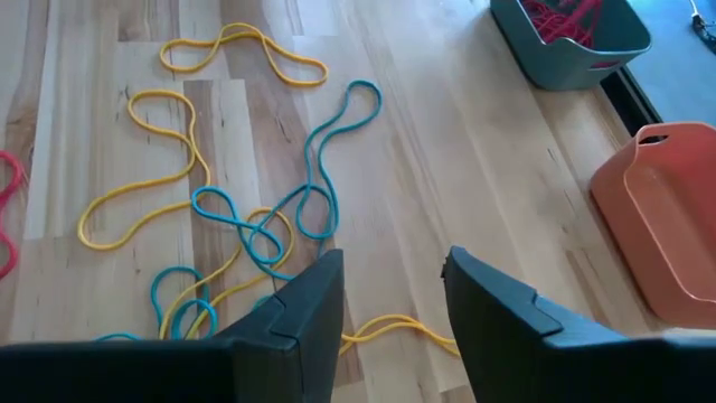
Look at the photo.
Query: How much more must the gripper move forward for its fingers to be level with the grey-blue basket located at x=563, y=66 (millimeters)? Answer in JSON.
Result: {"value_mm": 251}
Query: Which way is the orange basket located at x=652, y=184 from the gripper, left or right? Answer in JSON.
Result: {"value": "right"}
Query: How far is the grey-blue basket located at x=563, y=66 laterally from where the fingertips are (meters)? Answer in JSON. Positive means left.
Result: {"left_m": -0.167}
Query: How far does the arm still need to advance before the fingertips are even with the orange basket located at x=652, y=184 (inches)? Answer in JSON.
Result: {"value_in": 8.5}
